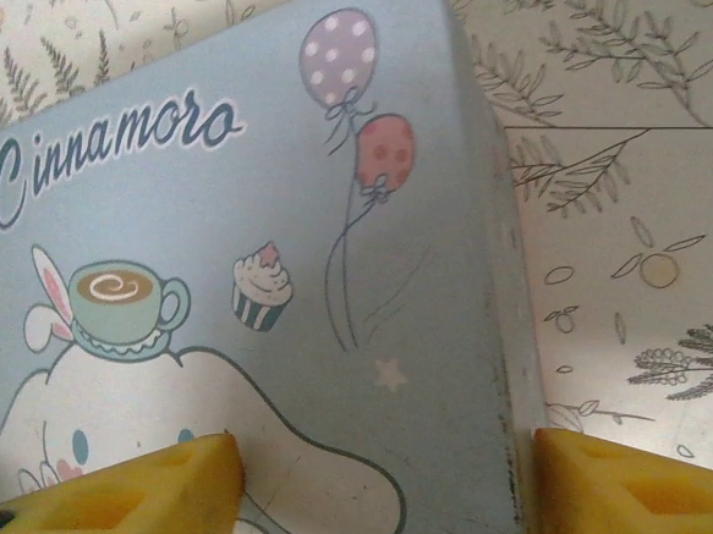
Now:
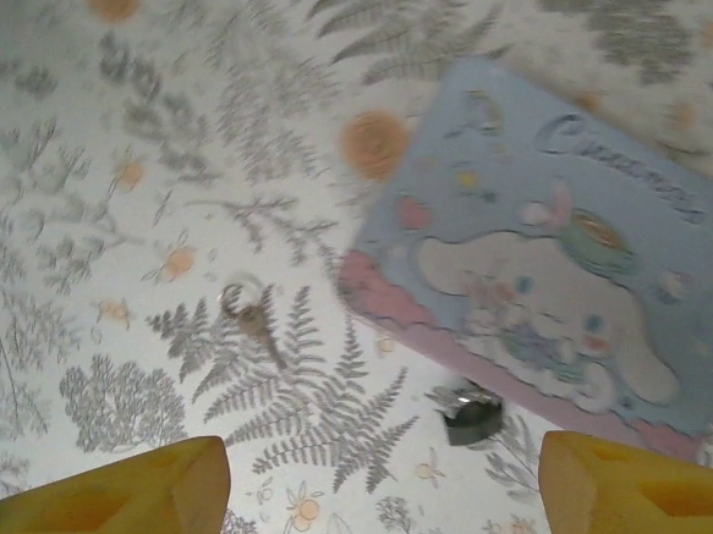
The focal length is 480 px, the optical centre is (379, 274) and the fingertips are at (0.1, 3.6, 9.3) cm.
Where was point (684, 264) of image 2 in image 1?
[256, 227]
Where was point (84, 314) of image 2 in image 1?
out of view
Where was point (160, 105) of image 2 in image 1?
out of view
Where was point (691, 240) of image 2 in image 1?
[244, 168]
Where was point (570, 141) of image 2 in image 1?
[17, 186]
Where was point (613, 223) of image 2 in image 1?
[119, 255]
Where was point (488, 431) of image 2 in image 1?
out of view
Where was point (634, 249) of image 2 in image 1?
[168, 272]
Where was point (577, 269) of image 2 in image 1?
[120, 371]
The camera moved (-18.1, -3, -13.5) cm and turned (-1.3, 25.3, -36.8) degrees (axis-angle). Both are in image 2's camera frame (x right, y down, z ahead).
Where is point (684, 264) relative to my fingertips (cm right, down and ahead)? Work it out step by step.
Same point in image 1: (256, 227)
Lens distortion: small
Without the rotation = (256, 227) rotated by (1.3, -25.3, 36.8) degrees = (75, 49)
Shift in x = 75 - 684 = -609 px
Pixels from centre = 75 - 379 = -304 px
Depth = (focal length * move right - pixels from centre * move ahead) / shift = (480 * (-18.1) - (-304) * (-13.5)) / (-609) = (-8688 - 4104) / (-609) = -12792 / (-609) = 21.0 cm
Right of the camera ≈ 13.6 cm
Down from the camera ≈ -0.4 cm
Offset = (right, down, depth) - fingertips = (13.6, -0.4, 21.0) - (0.1, 3.6, 9.3) = (13.5, -4.0, 11.7) cm
Between the fingers? no
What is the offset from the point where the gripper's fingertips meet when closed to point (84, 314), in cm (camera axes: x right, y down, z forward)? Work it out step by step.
Same point in image 1: out of view, so can't triangulate
Depth by eye ≈ 26.2 cm
Right of the camera ≈ -16.3 cm
Down from the camera ≈ 2.2 cm
Offset = (right, down, depth) - fingertips = (-16.3, 2.2, 26.2) - (0.1, 3.6, 9.3) = (-16.4, -1.4, 16.9) cm
Between the fingers? no
